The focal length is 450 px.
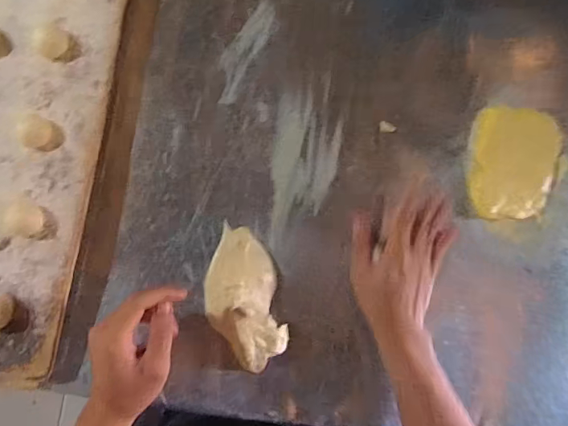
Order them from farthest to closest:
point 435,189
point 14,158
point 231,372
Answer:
1. point 435,189
2. point 231,372
3. point 14,158

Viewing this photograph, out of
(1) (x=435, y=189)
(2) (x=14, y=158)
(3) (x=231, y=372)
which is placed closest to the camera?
(2) (x=14, y=158)

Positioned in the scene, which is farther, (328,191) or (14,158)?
(328,191)

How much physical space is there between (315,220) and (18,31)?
384 mm

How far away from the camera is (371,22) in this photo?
22.47 inches

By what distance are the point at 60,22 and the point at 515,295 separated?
1.961 ft

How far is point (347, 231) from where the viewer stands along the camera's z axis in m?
0.54

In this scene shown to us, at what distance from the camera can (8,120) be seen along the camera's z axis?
1.426 feet

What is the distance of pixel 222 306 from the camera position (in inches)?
19.14

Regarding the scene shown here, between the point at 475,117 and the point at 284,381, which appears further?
the point at 475,117

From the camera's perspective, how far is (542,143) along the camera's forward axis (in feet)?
1.92

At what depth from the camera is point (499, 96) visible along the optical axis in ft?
1.91

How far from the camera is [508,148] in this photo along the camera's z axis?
57.8cm

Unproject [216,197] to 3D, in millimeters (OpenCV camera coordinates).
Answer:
(-81, -18, 519)

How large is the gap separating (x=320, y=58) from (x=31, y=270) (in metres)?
0.41

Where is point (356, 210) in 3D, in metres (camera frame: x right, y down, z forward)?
(0.080, -0.003, 0.545)

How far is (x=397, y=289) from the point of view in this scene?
1.639ft

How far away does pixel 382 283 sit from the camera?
51.0cm

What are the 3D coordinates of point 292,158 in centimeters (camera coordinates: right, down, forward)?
(0.7, -6.3, 53.4)

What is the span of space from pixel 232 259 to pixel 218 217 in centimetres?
5.2

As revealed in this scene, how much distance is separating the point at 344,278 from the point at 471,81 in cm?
28.5

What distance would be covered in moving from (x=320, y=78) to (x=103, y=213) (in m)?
0.31

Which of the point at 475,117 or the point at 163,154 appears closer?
the point at 163,154
